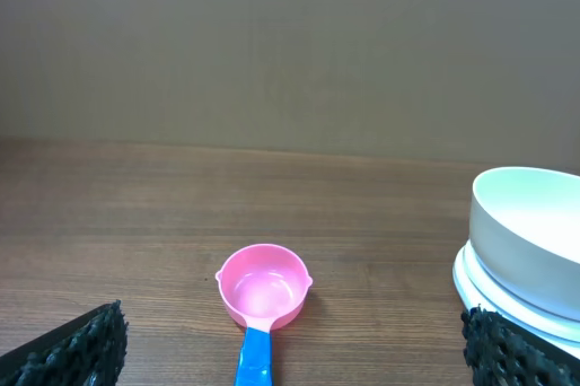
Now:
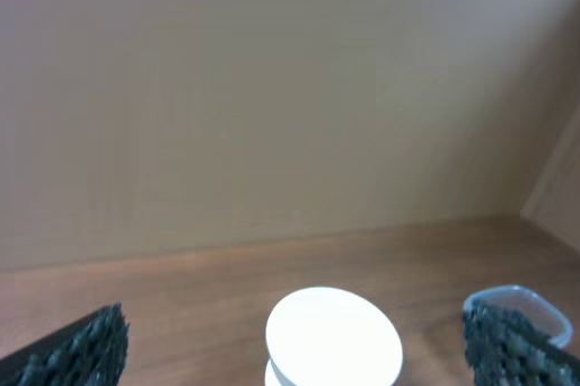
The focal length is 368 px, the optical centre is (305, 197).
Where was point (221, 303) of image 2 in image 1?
[393, 204]
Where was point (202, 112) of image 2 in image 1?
out of view
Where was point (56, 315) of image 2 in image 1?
[225, 183]
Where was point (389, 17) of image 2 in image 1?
out of view
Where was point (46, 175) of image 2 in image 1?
[234, 48]
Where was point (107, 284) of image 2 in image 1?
[273, 170]
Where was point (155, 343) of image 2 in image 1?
[318, 221]
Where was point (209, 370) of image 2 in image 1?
[379, 256]
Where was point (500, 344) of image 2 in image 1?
on the gripper
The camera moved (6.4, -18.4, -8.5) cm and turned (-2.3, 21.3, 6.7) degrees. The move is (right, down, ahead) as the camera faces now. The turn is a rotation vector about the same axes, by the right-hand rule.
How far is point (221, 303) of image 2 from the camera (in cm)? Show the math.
In image 1: (393, 204)
Lens distortion: small
Without the rotation = (393, 204) rotated by (2.3, -21.3, -6.7) degrees = (254, 187)
Disparity in y = 187 - 303 = -116 px
Pixels from centre = 187 - 197 = -10 px
Depth = (focal length * move down - pixels from centre * move ahead) / disparity = (368 * (-18.4) - (-10) * (-8.5)) / (-116) = (-6771.2 - 85) / (-116) = -6856.2 / (-116) = 59.1 cm
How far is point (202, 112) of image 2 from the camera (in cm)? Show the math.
In image 1: out of view, so can't triangulate
Depth by eye ~ 58.0 cm
